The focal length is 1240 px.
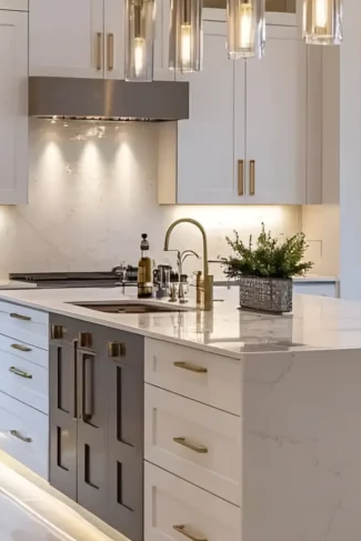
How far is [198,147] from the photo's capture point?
7.10 m

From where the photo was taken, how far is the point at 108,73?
6.86 m

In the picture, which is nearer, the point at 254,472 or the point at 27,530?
the point at 254,472

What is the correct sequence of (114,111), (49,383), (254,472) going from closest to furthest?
(254,472)
(49,383)
(114,111)

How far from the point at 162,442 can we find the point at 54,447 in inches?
47.8

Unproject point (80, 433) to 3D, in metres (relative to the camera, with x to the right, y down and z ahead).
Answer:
(-0.39, 0.63, 4.86)

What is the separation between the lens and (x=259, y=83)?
7.23 m

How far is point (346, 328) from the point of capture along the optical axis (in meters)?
4.13

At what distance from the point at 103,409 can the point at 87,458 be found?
288 millimetres

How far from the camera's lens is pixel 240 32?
4.05 metres

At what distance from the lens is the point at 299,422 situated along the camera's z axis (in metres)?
3.59

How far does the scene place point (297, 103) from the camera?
730 centimetres

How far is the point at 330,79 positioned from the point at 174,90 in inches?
40.3

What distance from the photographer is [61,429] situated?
5.11 meters

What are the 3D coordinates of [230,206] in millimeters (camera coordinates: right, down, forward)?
(300, -387, 7431)

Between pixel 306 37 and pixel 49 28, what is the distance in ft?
10.3

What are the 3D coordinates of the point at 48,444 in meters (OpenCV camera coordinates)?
(-0.56, 0.73, 5.28)

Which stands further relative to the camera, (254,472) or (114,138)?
(114,138)

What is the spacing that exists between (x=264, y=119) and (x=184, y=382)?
359 cm

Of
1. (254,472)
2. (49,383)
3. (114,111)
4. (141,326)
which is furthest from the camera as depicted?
(114,111)

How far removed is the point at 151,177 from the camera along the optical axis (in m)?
7.32

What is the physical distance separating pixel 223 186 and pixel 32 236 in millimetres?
1127

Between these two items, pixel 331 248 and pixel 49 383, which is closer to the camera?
pixel 49 383
